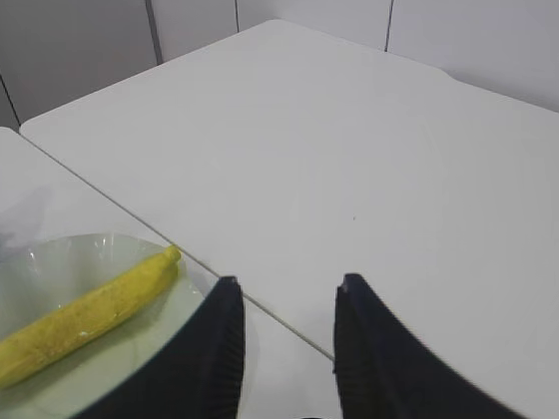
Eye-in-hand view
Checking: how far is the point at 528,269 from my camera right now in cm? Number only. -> 51.4
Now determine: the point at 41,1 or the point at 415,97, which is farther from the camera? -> point at 41,1
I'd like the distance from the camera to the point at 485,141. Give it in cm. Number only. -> 69.9
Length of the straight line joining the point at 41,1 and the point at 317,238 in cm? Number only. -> 112.6
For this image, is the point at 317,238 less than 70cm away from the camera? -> Yes
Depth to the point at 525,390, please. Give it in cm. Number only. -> 41.5
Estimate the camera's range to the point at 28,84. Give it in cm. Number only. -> 135.9
